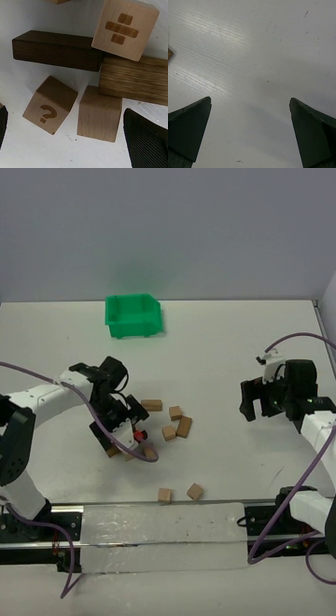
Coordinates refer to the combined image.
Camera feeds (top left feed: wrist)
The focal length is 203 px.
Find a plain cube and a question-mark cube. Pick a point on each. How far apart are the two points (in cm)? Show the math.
Plain cube: pixel (99, 113), depth ≈ 14.1 cm
Question-mark cube: pixel (49, 104), depth ≈ 14.9 cm
Offset in the image plane ≈ 3.6 cm
Depth offset = 14.9 − 14.1 = 0.8 cm
Straight-line distance = √(offset in the image plane² + depth offset²) = √(3.6² + 0.8²) = 3.7 cm
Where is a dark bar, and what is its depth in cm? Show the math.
Location: (57, 50)
Edges: (12, 44), (103, 55)
Span in the image = √((103 − 12)² + (55 − 44)²) = 92 px
Physical span ≈ 6.0 cm
Depth = focal length × physical span / span in the image = 203 × 6.0 / 92 = 13.2 cm
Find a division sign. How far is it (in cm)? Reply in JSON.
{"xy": [123, 28], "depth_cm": 11.2}
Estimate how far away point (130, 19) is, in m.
0.11
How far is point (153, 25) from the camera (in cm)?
10.8
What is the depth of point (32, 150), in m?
0.22
